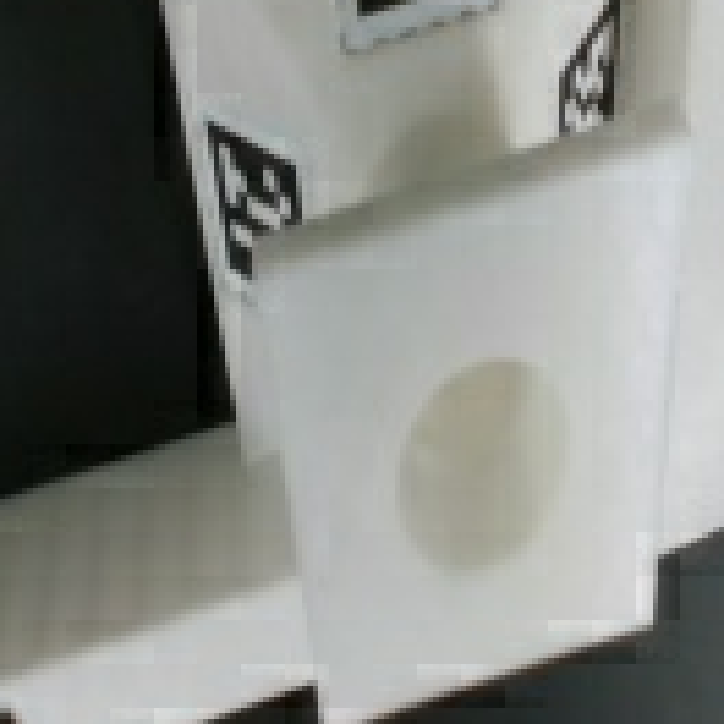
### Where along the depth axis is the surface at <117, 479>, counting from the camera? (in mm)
Approximately 197 millimetres.

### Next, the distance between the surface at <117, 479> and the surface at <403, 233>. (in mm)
Roughly 111 millimetres in a straight line.

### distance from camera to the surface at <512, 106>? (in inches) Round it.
It's roughly 6 inches from the lens.

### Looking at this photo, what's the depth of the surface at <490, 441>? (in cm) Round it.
13 centimetres or so.

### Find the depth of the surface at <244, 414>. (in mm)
About 185 millimetres from the camera.

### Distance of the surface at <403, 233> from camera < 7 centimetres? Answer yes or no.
No.

